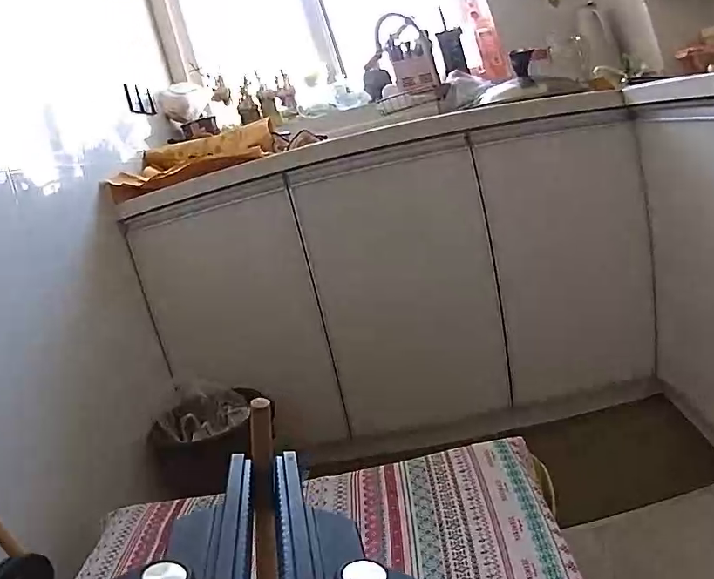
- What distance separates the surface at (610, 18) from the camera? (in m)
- I'd say 1.392 m.
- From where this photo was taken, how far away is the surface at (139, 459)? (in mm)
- Maybe 1012 mm.
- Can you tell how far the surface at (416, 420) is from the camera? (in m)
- Approximately 1.263 m.
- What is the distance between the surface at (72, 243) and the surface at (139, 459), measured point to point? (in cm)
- Somewhere around 47.0 cm.
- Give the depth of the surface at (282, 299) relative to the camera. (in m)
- Maybe 1.194 m.
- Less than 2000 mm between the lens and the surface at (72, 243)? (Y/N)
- Y
